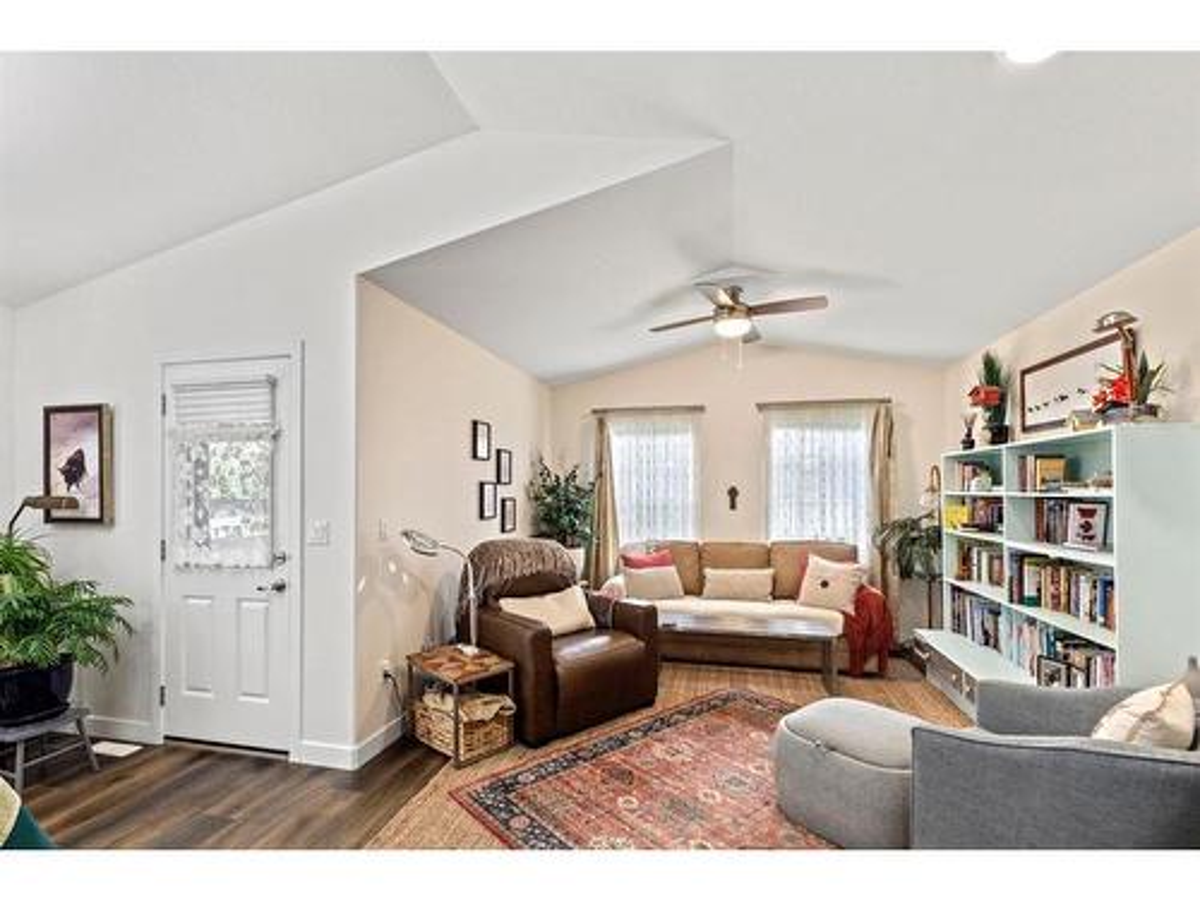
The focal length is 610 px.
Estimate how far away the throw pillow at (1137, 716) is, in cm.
162.5
